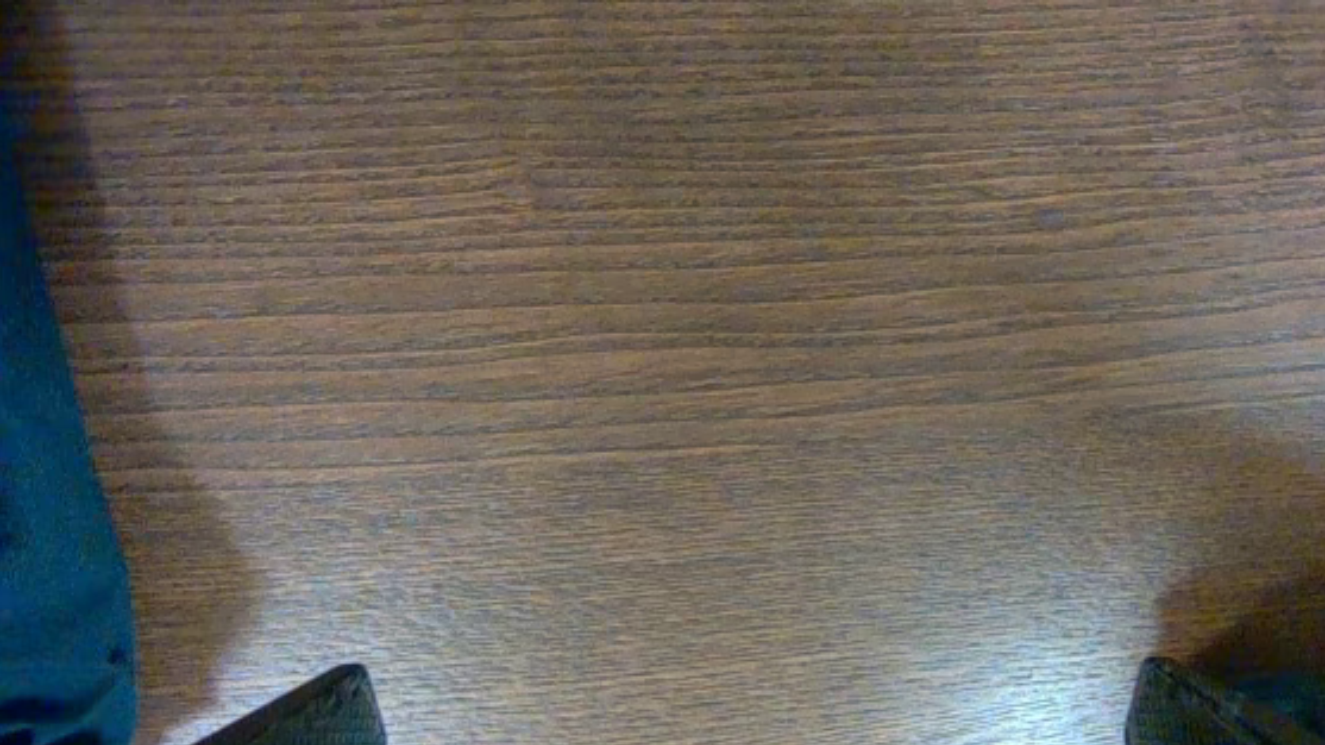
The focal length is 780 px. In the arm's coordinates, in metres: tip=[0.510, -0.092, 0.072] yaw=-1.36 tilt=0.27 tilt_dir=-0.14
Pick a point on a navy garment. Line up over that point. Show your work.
Navy garment: pixel (63, 584)
Where the gripper would land: (724, 507)
Error right in the picture ≈ -0.127 m
Error up in the picture ≈ -0.008 m
Picture right, in the arm's axes = (cos(yaw), sin(yaw)) = (cos(-1.36), sin(-1.36)) = (0.209, -0.978)
Picture up, in the arm's axes = (-sin(yaw), cos(yaw)) = (0.978, 0.209)
Move = error right · picture right + error up · picture up = -0.127 · (0.209, -0.978) + (-0.008) · (0.978, 0.209) = (-0.034, 0.123) m
New position = tip + move = (0.510, -0.092) + (-0.034, 0.123) = (0.476, 0.031) m
Distance to move = √((-0.034)² + 0.123²) = 0.128 m
Lined up already (within 0.02 m)? 0.128 ≥ 0.02, so no
